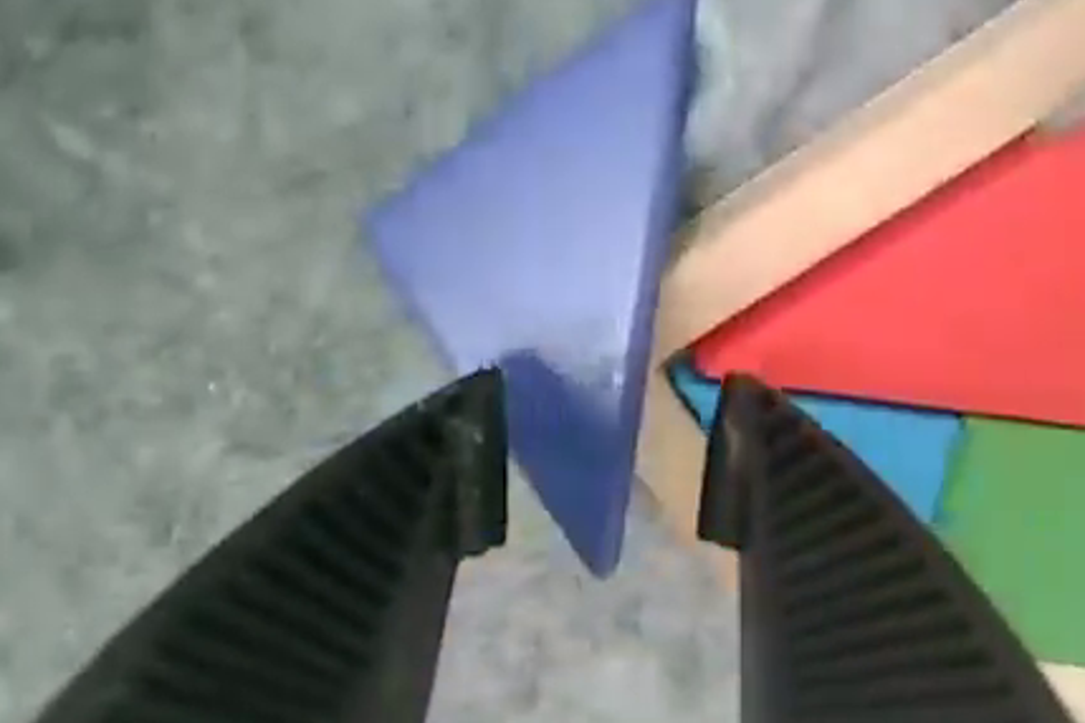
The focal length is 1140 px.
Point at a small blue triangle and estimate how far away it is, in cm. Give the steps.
Position in the image: (524, 246)
Endpoints: (366, 232), (655, 281)
Size in pixels = sqrt((655 - 366)^2 + (281 - 232)^2) = 293 px
Real size ≈ 3.6 cm
Distance = focal length * real size / size in pixels = 1140 * 3.6 / 293 = 14.0 cm
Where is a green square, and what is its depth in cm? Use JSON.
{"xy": [1081, 529], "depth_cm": 14.1}
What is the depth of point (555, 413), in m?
0.133
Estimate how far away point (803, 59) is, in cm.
13.2
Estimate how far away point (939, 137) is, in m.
0.122
